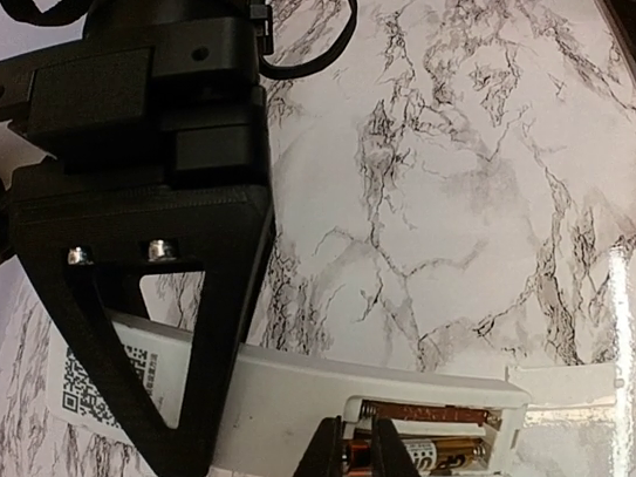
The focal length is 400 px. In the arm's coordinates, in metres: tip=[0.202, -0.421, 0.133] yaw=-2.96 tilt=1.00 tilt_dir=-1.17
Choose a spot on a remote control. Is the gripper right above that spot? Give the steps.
Remote control: at (299, 399)
Going straight down, the gripper lands at: (359, 434)
Offset right in the image ≈ -0.013 m
Offset up in the image ≈ 0.010 m
Image right, in the arm's axes = (cos(yaw), sin(yaw)) = (cos(-2.96), sin(-2.96)) = (-0.984, -0.181)
Image up, in the arm's axes = (-sin(yaw), cos(yaw)) = (0.181, -0.984)
Move = offset right · image right + offset up · image up = -0.013 · (-0.984, -0.181) + 0.010 · (0.181, -0.984) = (0.015, -0.007) m
Target = tip + move = (0.202, -0.421) + (0.015, -0.007) = (0.217, -0.428) m
Distance to move = √(0.015² + (-0.007)²) = 0.017 m
Lined up (within 0.02 m)? 0.017 < 0.02, so yes
